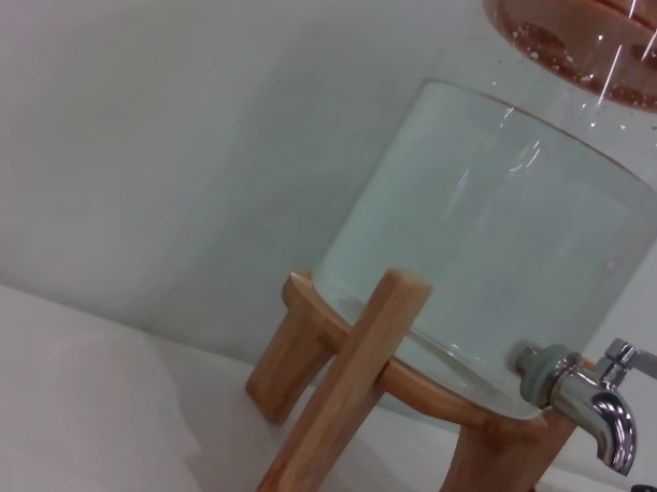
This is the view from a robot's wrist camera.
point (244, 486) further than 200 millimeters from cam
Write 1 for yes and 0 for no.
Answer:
1
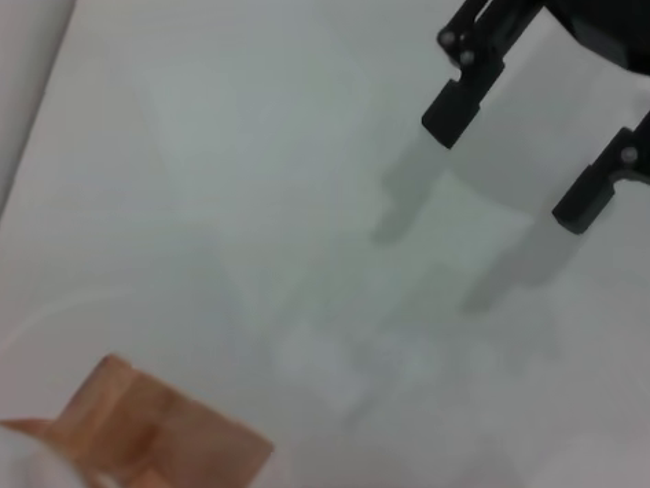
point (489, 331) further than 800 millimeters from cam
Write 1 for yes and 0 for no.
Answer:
0
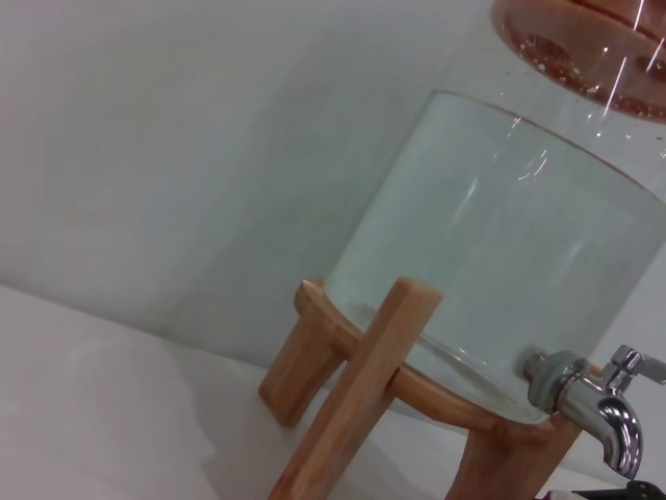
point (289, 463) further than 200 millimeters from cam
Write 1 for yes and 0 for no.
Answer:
1
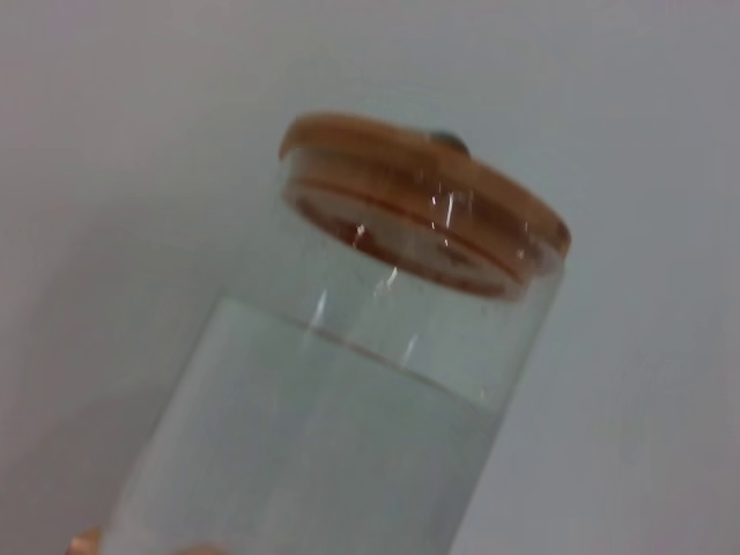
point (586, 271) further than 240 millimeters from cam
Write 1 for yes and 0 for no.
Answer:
1
